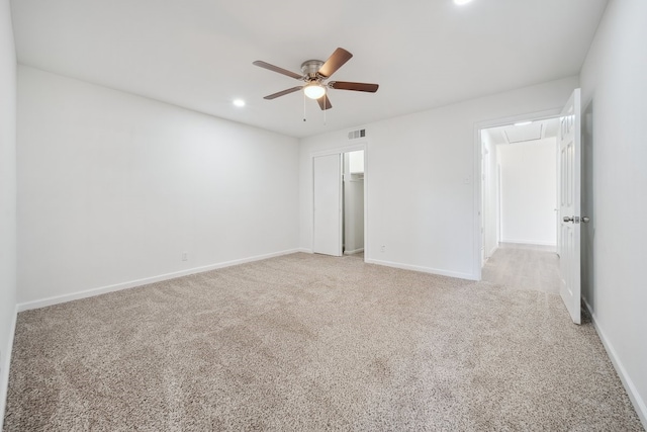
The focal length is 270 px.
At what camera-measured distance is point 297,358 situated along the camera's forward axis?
6.18ft

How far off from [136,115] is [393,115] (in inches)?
148

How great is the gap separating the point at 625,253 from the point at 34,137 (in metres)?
5.17

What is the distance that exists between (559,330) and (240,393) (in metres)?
2.61

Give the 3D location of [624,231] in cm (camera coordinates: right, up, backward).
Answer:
(189, -10, -167)

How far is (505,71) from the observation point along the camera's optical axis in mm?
2928

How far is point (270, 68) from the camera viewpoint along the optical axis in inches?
86.3

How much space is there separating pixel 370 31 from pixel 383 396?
2686 millimetres

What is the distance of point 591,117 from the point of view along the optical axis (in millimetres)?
2404

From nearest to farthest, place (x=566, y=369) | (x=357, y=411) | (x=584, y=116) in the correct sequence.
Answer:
(x=357, y=411) < (x=566, y=369) < (x=584, y=116)

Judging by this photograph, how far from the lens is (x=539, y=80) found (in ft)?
10.4

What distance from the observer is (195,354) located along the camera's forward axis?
1946mm

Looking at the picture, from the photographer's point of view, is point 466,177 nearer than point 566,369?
No

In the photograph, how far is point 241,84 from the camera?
10.5 ft

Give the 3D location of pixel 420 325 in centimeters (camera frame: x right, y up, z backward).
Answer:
(87, -98, -238)

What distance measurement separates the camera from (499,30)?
2234 millimetres

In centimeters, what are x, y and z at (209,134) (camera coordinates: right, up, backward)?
(-186, 134, -435)

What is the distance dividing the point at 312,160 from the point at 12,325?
4.76 metres

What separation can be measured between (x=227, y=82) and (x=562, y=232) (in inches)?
168

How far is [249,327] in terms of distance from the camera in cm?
237

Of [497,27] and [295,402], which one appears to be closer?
[295,402]

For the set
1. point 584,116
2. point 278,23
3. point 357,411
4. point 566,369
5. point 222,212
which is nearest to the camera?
point 357,411
